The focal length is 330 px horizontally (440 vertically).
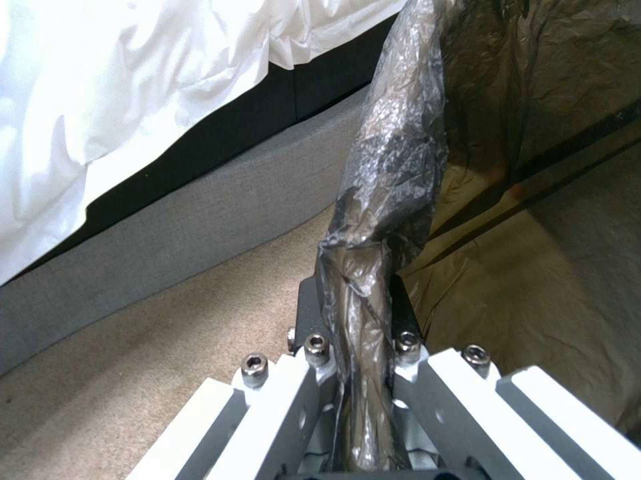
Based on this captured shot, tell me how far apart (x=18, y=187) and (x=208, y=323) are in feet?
1.010

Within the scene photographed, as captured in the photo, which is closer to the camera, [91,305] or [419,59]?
[419,59]

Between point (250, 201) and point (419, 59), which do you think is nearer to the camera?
point (419, 59)

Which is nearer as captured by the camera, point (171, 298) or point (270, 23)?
point (270, 23)

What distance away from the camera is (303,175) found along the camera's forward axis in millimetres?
673

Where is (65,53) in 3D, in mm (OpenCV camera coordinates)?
(-254, -143, 319)

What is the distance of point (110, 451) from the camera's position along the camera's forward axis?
45.3cm

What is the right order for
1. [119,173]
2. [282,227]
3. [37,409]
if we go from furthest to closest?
[282,227], [37,409], [119,173]

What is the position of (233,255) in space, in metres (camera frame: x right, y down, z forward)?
(-0.176, 0.018, 0.663)

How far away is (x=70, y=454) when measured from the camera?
1.488 ft

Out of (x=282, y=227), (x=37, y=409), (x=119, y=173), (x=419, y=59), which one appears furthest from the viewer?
(x=282, y=227)

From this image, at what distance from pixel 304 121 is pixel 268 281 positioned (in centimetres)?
24.8

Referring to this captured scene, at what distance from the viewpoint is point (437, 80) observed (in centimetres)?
11.9

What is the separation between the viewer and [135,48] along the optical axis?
360mm

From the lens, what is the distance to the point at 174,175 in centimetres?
51.5

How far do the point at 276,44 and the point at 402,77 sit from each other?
1.312 feet

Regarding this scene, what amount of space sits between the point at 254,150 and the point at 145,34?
0.812 ft

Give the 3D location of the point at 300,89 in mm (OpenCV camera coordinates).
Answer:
(-35, -216, 604)

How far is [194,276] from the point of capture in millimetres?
637

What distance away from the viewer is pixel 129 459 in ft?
1.475

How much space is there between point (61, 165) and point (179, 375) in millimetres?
287

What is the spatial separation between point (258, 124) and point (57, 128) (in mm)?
303

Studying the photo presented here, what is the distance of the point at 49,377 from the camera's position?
52.3 centimetres
